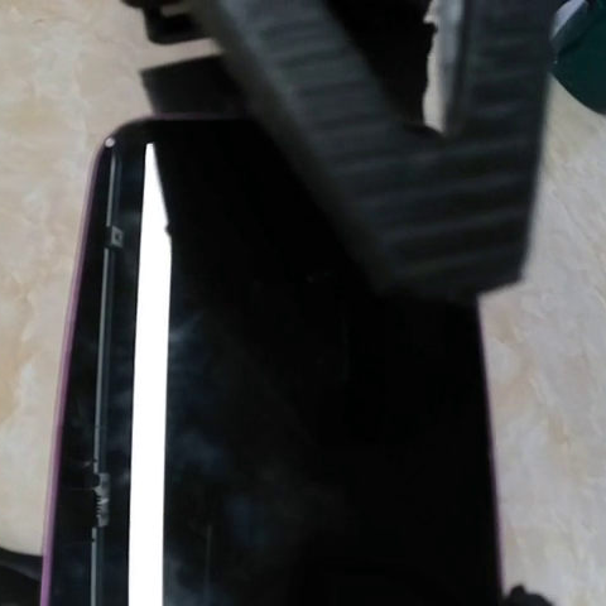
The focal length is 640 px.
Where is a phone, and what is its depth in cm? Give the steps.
Location: (277, 432)
Opposite edges: (66, 361), (481, 361)
Size in the image = 481 - 66 = 415 px
Real size: about 6.9 cm
Distance from the camera = focal length * real size / size in the image = 640 * 6.9 / 415 = 10.6 cm
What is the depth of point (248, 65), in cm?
6.1
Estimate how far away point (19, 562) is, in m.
0.175
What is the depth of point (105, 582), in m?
0.092
